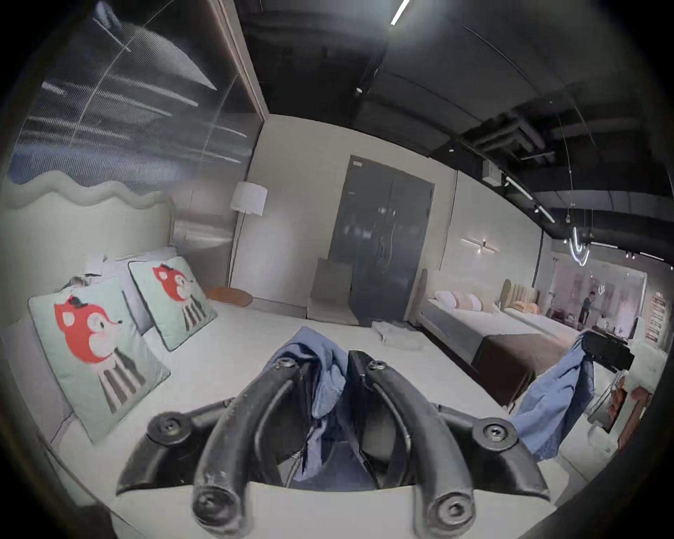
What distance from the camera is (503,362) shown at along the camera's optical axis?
1265 mm

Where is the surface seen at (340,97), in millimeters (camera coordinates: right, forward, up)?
(45, 2390, 2727)

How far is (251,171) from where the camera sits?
2.448 meters

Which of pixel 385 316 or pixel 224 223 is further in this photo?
pixel 385 316

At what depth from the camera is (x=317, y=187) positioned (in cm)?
262.2

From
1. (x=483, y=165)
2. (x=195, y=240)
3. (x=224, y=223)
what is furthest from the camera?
(x=483, y=165)

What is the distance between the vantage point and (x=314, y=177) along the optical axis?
2592 mm

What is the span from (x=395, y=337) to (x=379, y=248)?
1.891 meters

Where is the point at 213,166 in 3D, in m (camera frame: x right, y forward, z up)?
(-1.202, 1.536, 1.005)

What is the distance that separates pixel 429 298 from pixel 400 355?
6.949 feet

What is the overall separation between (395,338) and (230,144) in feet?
7.922

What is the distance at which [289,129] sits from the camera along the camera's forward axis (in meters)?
2.412

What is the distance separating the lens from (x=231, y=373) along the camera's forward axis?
24.26 inches

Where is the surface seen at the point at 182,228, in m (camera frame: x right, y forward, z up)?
(-1.269, 1.298, 0.333)

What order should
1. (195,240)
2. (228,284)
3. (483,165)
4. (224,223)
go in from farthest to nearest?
(483,165) > (228,284) > (224,223) > (195,240)

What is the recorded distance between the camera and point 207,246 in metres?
1.826

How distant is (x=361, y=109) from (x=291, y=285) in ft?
8.493

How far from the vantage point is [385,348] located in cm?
109.4

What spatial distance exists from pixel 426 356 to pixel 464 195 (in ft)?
10.261

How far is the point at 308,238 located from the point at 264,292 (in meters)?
0.996

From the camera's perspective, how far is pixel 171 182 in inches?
38.81

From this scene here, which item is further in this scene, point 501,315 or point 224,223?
point 501,315
